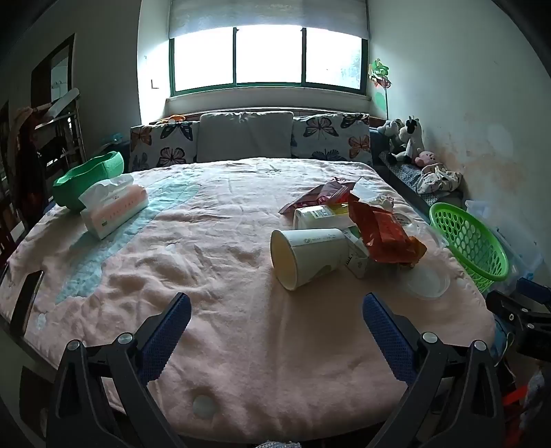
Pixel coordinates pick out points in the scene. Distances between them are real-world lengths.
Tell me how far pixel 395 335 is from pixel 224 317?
188 mm

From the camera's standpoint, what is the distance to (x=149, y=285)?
0.791 feet

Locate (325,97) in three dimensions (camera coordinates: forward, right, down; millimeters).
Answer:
(1704, 493, -1328)

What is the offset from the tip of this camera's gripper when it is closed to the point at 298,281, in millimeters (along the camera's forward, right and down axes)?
(93, 26, 16)

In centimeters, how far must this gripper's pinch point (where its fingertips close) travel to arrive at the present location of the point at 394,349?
8.1

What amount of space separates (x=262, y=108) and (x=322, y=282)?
1770 millimetres

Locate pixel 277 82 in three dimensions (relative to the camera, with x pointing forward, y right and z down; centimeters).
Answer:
(173.0, 2.6, -152.2)

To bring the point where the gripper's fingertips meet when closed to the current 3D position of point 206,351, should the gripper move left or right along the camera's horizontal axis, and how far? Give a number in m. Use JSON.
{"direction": "left", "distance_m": 0.068}

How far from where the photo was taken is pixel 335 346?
0.190m

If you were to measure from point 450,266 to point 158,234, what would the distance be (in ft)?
1.718

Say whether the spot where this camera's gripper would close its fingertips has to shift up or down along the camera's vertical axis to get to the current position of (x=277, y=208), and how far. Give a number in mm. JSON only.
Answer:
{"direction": "up", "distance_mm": 85}

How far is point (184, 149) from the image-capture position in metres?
1.155

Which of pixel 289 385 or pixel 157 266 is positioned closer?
pixel 289 385

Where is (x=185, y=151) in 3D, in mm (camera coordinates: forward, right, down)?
(1161, -550, -516)

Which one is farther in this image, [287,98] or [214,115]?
[287,98]

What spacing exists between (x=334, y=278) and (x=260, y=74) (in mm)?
2182

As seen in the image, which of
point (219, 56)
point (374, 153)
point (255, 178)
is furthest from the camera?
point (219, 56)

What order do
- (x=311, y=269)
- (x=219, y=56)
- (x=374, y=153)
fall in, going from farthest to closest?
(x=219, y=56), (x=374, y=153), (x=311, y=269)

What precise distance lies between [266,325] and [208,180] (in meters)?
0.433

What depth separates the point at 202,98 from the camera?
1638 mm

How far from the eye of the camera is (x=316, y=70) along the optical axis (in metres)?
1.651

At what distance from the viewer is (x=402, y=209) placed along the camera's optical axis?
16.22 inches

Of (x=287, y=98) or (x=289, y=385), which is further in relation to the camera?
(x=287, y=98)

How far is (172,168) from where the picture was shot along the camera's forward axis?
0.630 meters

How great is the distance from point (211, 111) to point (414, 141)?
5.497 feet

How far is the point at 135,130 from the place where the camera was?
1.053 meters

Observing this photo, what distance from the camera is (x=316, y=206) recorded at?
0.307 m
